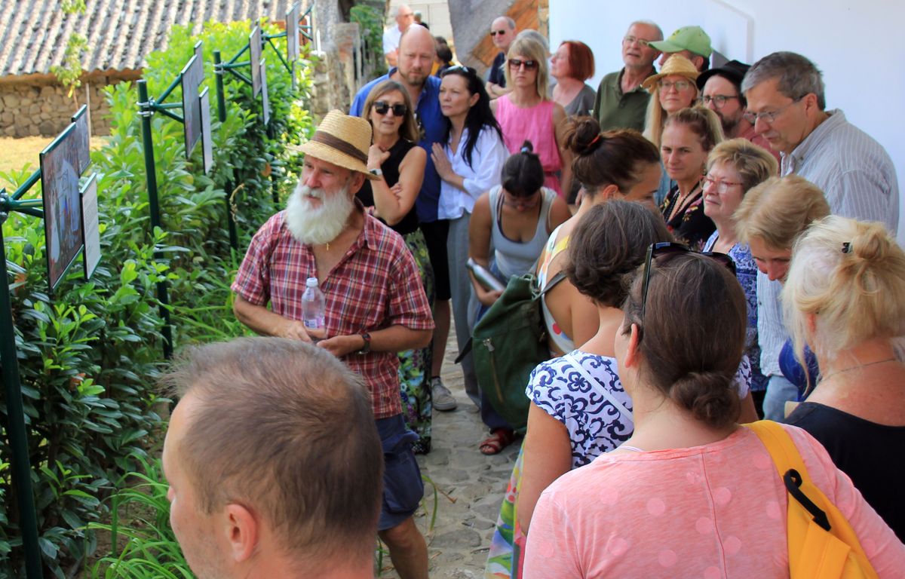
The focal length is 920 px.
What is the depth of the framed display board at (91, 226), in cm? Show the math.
Edge pixels: (88, 177), (93, 273)
Physical size ≈ 30.7 cm
Apparent size = √((93 − 88)² + (273 − 177)²) = 96 px
Depth = focal length × physical size ÷ apparent size = 920 × 30.7 ÷ 96 = 294.2 cm
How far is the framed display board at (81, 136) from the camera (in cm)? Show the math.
Edge pixels: (79, 109), (84, 172)
Physical size ≈ 20.5 cm
Apparent size = √((84 − 79)² + (172 − 109)²) = 63 px
Depth = focal length × physical size ÷ apparent size = 920 × 20.5 ÷ 63 = 299.4 cm
